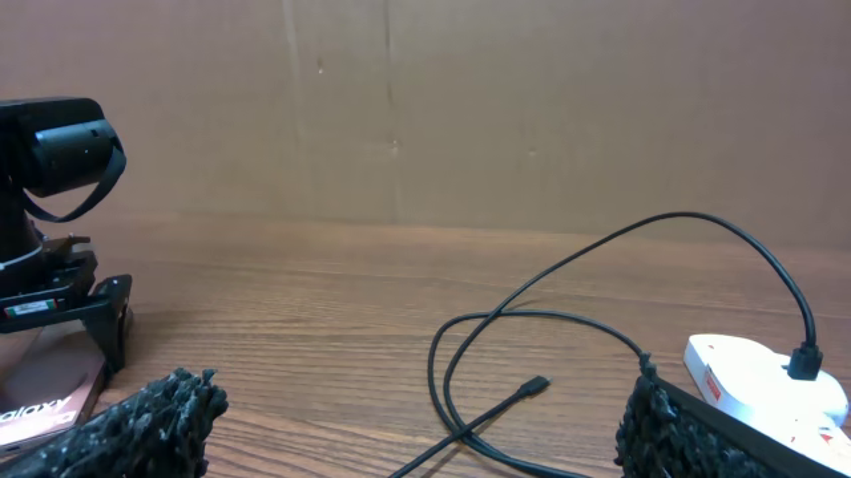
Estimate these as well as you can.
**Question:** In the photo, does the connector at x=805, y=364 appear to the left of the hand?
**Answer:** Nope

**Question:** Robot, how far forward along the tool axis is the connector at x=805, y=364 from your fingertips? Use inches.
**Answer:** 5.4

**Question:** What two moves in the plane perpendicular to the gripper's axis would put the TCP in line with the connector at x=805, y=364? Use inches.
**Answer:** 9.2 right, 4.3 down

